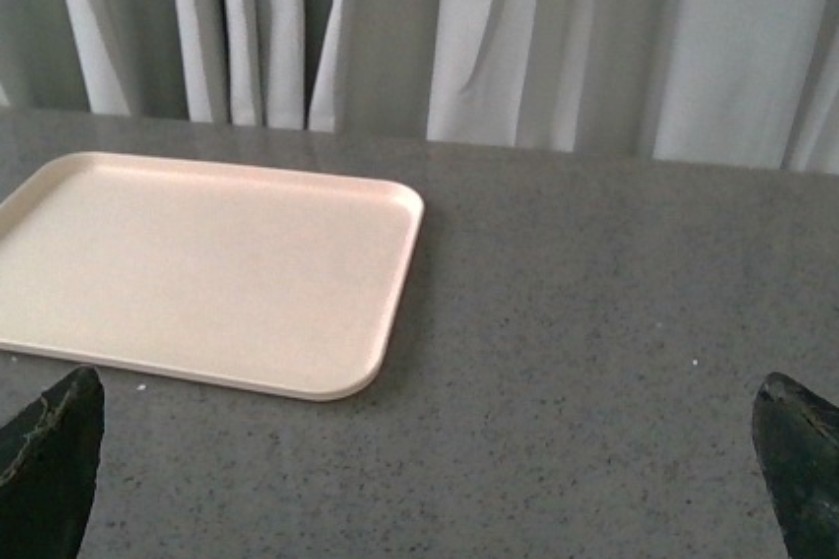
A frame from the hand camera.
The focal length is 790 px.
Project the fingertip-to-plate at column 178, row 268 vector onto the approach axis: how long is it (centimeters)? Answer: 36.2 centimetres
The plate at column 178, row 268 sideways from the fingers: how far (centimeters)? Answer: 13.4 centimetres left
